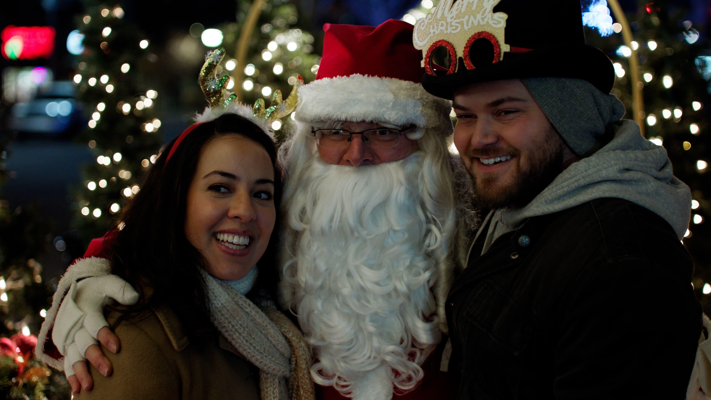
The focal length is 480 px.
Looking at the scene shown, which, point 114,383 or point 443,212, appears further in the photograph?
point 443,212

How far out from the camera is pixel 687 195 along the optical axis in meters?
1.59

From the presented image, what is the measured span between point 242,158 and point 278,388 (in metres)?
0.96

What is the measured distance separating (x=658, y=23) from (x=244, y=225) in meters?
3.94

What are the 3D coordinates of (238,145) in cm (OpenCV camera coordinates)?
(-49, -23, 199)

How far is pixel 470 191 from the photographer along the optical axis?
86.9 inches

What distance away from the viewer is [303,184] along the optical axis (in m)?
2.49

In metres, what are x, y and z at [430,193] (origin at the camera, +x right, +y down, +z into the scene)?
(0.36, -0.03, 2.35)

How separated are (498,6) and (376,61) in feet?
2.51

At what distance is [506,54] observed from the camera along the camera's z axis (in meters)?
1.69

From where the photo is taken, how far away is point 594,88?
172 centimetres

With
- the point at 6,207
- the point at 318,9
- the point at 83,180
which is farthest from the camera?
the point at 318,9

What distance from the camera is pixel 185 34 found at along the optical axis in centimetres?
2081

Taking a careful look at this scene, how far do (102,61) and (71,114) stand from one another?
47.2 feet

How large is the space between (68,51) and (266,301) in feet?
86.7

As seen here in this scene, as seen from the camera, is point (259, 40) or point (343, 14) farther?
point (343, 14)

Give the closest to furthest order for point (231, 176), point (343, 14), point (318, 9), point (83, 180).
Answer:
1. point (231, 176)
2. point (83, 180)
3. point (318, 9)
4. point (343, 14)

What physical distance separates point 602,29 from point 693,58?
4.55 feet

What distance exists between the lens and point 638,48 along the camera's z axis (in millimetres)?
4074

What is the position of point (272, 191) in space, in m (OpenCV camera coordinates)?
(-0.36, -0.04, 2.10)

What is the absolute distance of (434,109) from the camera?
7.72ft

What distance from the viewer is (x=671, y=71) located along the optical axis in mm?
3963

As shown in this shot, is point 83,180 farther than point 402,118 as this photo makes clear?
Yes
